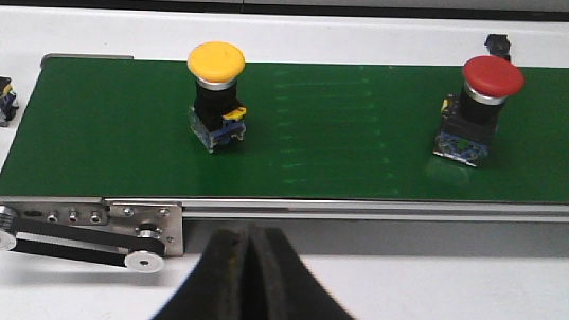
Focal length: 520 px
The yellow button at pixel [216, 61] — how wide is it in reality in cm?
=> roughly 3.7 centimeters
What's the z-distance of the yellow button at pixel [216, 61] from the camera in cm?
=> roughly 33.8 centimeters
